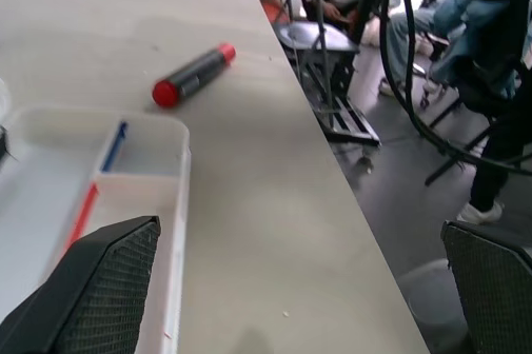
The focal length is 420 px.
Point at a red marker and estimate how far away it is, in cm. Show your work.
Position in the image: (194, 75)
Opposite edges: (186, 63), (202, 88)
Apparent size = √((202 − 186)² + (88 − 63)²) = 30 px
Physical size ≈ 2.1 cm
Distance = focal length × physical size ÷ apparent size = 420 × 2.1 ÷ 30 = 29.4 cm
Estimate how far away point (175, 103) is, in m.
0.292
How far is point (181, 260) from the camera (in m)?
0.174
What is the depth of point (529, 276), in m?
0.070
